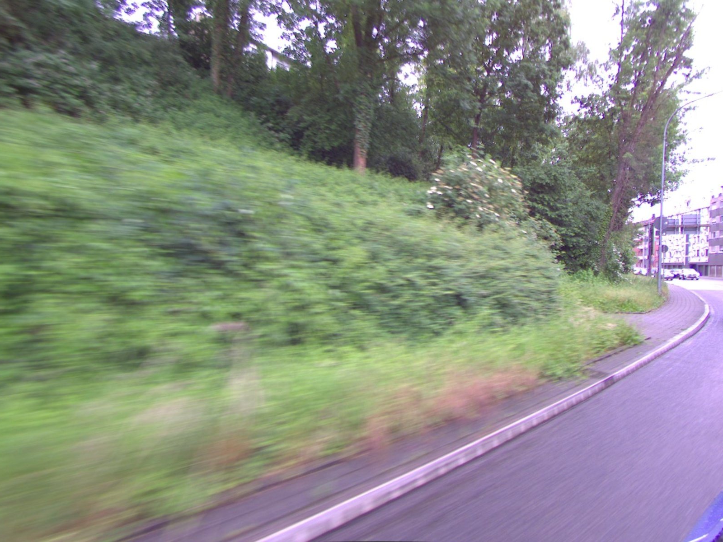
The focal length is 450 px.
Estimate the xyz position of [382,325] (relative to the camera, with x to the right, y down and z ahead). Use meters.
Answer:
(0.28, 0.67, 5.70)

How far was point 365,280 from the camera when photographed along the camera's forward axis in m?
5.78

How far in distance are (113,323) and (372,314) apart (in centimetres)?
253

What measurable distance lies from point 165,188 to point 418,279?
10.4ft

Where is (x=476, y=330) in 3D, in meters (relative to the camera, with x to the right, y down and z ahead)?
(1.54, 0.76, 5.93)

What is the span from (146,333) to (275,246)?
162 cm

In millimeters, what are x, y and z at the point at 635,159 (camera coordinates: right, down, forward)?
(14817, -5835, 23638)

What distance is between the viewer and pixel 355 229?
688cm

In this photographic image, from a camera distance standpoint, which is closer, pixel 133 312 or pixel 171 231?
pixel 133 312

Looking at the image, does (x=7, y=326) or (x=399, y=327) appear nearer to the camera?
(x=7, y=326)

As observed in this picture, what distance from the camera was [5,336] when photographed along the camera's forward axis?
358 centimetres

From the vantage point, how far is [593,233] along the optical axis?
22475mm

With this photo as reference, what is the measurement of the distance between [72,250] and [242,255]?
61.0 inches

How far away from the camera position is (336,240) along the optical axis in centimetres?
621

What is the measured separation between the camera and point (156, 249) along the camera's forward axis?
447 cm

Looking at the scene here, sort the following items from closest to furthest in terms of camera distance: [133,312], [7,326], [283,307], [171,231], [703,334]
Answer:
[7,326], [133,312], [171,231], [283,307], [703,334]

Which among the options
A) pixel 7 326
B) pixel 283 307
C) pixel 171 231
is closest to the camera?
pixel 7 326

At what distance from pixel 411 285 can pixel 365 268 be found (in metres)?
0.66

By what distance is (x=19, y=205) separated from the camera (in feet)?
12.3

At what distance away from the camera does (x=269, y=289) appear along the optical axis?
4808 mm

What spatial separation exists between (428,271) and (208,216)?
3.09 m

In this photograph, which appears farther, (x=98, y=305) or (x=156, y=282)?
(x=156, y=282)

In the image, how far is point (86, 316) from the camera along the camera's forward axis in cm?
368
